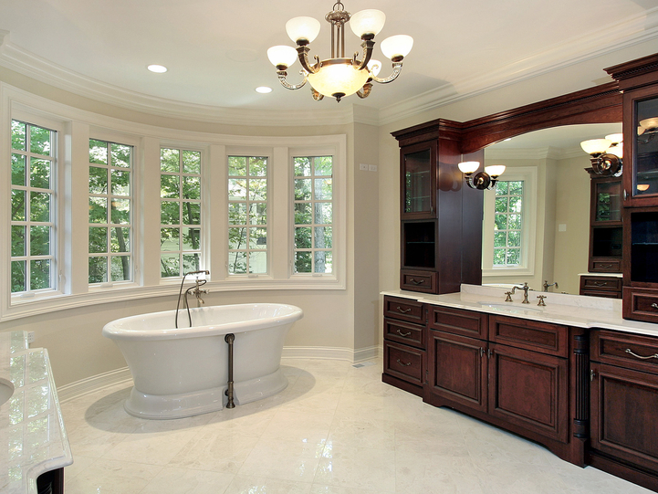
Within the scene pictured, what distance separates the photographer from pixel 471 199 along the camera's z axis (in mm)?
3670

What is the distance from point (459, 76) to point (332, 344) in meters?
2.88

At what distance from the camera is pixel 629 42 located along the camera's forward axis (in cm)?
275

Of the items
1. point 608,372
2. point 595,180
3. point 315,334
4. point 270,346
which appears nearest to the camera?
point 608,372

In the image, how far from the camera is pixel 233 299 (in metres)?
4.46

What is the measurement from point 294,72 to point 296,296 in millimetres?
2262

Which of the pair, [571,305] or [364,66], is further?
[571,305]

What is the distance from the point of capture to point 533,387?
272 centimetres

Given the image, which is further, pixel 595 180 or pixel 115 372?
pixel 115 372

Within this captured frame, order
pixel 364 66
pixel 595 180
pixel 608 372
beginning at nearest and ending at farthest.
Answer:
pixel 364 66 → pixel 608 372 → pixel 595 180

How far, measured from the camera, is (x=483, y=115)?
11.9ft

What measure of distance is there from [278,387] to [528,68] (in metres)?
3.21

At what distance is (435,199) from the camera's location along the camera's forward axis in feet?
11.8

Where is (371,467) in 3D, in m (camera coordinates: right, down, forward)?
(0.24, 1.27, 2.44)

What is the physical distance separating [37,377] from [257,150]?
3.38m

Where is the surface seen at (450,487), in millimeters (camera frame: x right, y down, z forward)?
(640, 1274, 2273)

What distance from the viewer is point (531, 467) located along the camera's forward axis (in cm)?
248

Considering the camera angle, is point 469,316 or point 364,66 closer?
point 364,66

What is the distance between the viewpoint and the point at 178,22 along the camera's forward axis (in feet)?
8.64

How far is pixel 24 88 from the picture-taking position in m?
3.08

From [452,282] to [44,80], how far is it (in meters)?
3.68

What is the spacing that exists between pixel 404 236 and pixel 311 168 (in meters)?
1.40

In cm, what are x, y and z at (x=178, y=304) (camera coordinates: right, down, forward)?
(-137, 52, 379)
